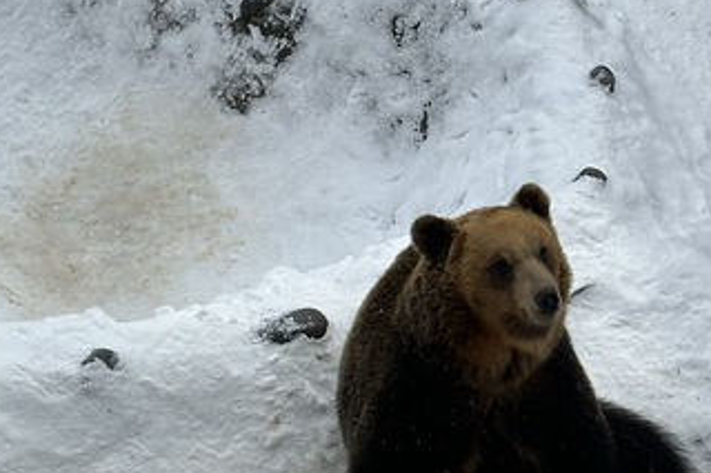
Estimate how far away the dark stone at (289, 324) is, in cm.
521.5
